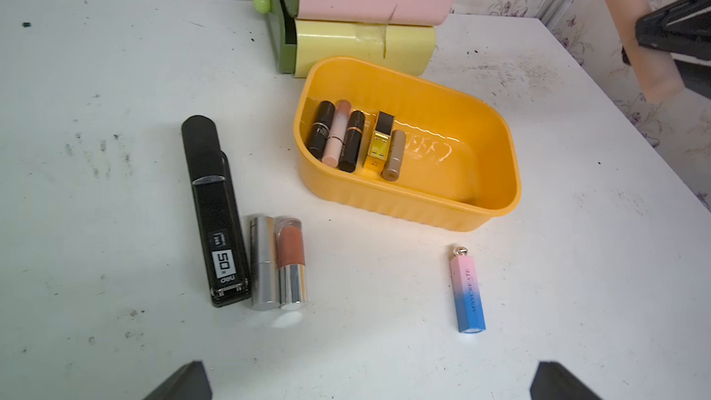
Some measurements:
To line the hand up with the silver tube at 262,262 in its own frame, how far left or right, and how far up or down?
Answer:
left 0.101 metres; down 0.083 metres
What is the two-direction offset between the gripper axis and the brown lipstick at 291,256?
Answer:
left 0.079 metres; down 0.086 metres
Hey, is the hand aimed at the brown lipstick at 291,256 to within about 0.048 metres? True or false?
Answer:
false
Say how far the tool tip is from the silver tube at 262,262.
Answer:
0.207 metres
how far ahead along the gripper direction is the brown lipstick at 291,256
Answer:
0.171 metres
